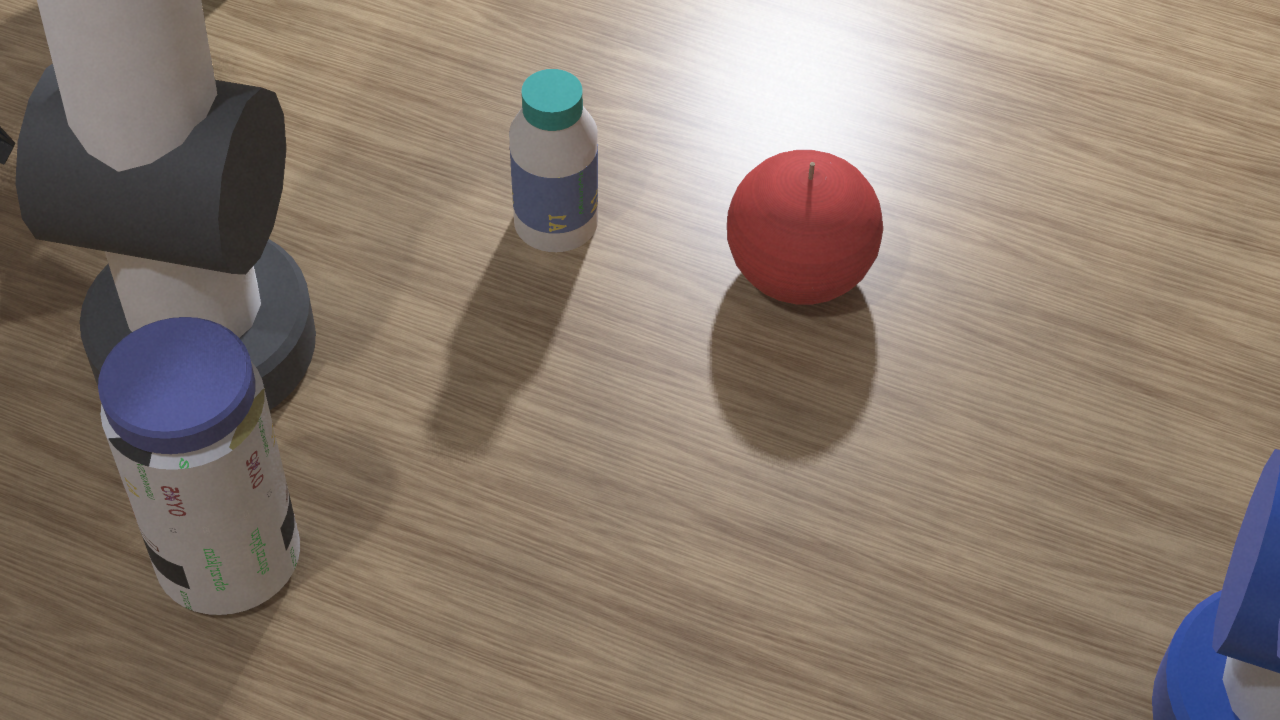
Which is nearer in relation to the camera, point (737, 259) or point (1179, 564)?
point (1179, 564)

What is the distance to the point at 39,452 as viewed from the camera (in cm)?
92.7

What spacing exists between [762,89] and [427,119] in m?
0.19

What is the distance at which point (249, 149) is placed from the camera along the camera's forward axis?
0.84 m

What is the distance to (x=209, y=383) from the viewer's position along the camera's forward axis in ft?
2.54

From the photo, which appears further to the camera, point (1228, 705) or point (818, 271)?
point (818, 271)

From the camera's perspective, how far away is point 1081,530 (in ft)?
2.98

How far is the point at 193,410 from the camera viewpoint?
76.8 cm

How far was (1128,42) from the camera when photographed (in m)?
1.11

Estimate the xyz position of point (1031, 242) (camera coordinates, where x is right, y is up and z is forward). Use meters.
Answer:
(0.207, 0.062, 1.017)

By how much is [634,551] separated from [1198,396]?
0.29 m

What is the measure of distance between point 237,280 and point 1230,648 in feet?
1.54

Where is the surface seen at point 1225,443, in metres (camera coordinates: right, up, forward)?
(0.286, -0.041, 0.940)

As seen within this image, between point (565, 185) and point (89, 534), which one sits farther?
point (565, 185)

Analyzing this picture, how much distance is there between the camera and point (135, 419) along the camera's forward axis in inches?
30.10

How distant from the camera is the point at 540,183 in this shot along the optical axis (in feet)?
3.17

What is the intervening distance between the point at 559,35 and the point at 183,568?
0.41m
